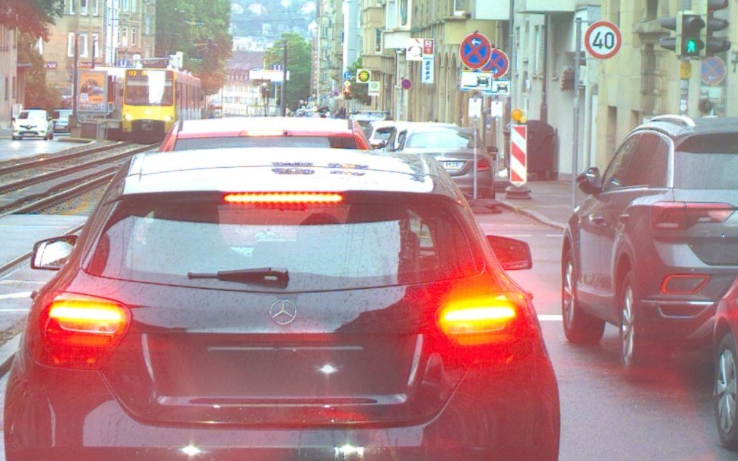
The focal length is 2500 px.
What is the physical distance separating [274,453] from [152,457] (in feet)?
1.22

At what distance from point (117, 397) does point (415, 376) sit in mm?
906

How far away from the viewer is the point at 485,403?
24.9 ft

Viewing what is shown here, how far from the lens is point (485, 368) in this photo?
7662mm

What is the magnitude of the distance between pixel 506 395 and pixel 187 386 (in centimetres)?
97

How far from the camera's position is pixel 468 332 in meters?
7.62

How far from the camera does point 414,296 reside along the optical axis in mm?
7580

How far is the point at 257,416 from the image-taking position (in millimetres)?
7542

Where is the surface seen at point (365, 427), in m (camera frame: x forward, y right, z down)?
(7.62, -0.01, 0.60)

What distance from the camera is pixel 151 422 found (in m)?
7.58

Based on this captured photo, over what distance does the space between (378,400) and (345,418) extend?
11 centimetres

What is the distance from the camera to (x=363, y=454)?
24.9ft

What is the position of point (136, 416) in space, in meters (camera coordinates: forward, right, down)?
(7.59, -0.71, 0.56)

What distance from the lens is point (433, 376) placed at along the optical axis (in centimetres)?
762

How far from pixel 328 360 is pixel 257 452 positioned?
35cm

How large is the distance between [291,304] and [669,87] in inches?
1459

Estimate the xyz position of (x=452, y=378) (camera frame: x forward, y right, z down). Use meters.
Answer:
(7.61, 0.25, 0.44)

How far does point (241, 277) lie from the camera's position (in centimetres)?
761
